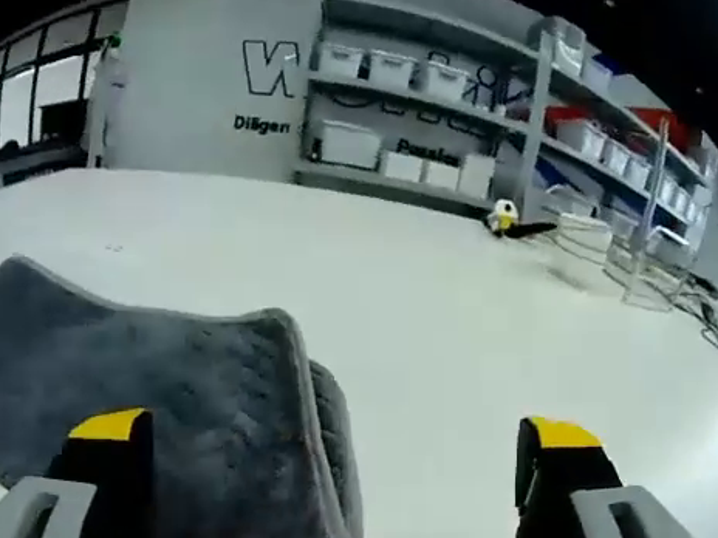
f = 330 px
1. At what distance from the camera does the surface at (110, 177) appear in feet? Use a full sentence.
The camera depth at the surface at (110, 177) is 2.3 ft.
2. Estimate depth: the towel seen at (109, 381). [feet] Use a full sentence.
Measured from the camera, the towel seen at (109, 381) is 0.5 ft away.
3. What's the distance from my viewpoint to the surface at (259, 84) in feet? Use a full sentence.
From where the picture was taken, the surface at (259, 84) is about 7.2 ft away.
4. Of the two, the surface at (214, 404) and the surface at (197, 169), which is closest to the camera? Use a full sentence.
Between the surface at (214, 404) and the surface at (197, 169), the one closer to the camera is the surface at (214, 404).
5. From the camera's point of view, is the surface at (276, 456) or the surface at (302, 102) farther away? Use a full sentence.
Of the surface at (302, 102) and the surface at (276, 456), the one farther from the camera is the surface at (302, 102).
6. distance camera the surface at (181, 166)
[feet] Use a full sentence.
Relative to the camera, the surface at (181, 166) sits at a depth of 7.6 ft.
